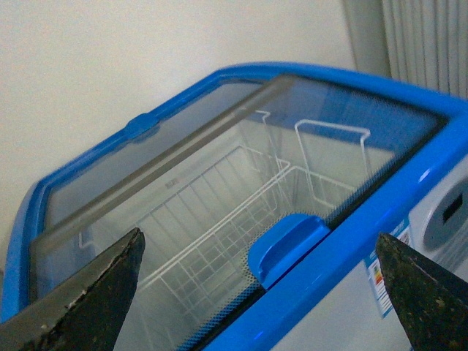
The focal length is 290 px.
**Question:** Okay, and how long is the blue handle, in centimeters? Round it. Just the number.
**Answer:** 7

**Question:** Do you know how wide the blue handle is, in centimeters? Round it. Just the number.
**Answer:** 4

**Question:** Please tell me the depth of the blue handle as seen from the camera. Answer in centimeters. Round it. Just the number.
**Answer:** 25

